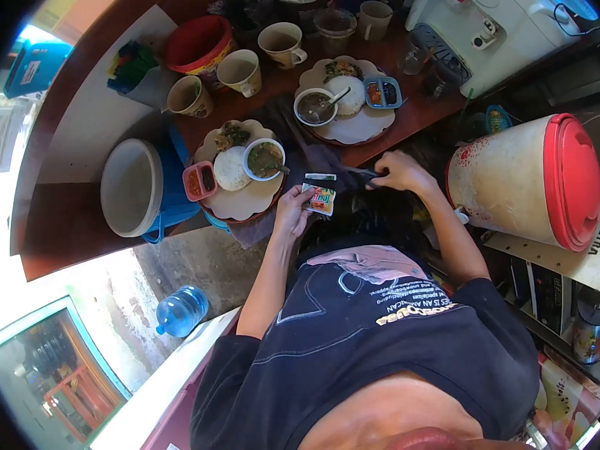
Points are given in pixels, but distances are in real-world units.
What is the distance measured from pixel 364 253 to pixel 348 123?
11.83 inches

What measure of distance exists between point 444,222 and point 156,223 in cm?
73.7

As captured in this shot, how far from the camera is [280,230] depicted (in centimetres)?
43.1

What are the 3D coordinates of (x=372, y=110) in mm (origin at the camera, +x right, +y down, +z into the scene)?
(165, -271, 475)

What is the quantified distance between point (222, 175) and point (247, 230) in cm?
14.4

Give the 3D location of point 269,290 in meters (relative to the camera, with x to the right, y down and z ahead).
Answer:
(-0.055, 0.118, 0.406)

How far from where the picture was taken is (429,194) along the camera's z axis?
13.40 inches

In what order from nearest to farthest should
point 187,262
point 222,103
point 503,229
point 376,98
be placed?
point 503,229
point 376,98
point 222,103
point 187,262

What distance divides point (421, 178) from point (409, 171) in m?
0.025

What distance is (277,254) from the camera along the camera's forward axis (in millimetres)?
423

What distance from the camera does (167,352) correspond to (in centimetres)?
126.5

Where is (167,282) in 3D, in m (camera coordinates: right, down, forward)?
(-1.031, 0.436, 1.540)

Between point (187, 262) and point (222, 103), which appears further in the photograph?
point (187, 262)

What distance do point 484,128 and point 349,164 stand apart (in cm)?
41.5

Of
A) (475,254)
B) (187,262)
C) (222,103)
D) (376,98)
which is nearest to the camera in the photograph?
(475,254)

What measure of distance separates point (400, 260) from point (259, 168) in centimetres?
33.8

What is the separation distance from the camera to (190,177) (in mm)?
516

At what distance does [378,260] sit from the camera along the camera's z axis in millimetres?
369

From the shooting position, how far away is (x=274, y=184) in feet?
1.693

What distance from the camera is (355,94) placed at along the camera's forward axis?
17.45 inches

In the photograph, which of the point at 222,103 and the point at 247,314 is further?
the point at 222,103

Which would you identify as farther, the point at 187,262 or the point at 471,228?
the point at 187,262

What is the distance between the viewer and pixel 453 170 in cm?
47.5
